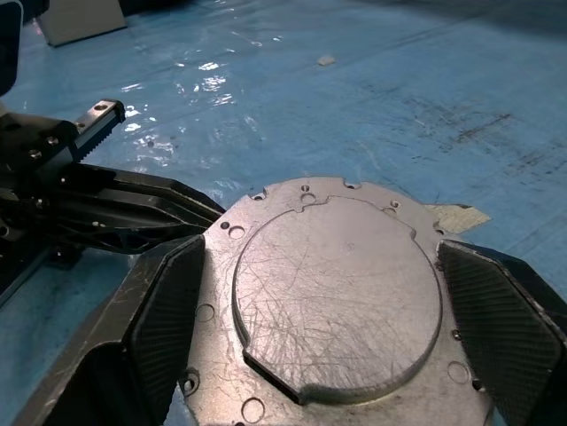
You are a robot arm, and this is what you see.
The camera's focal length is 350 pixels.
(1) From where the camera is, is point (151, 283) the more distant one compared to point (86, 140)? Reply YES or NO.
Solution: NO
(2) Tell me the distance between point (291, 335) and point (151, 400). Roughly is fine.
Solution: 3 cm
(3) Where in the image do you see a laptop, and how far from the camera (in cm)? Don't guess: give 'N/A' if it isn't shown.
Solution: N/A
(4) distance from camera to the flat grey metal lid located at (331, 311)? Roughly is fine. Don't guess: give 'N/A' if it isn't shown.
Solution: 8 cm
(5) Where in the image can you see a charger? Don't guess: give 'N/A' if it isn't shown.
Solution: N/A
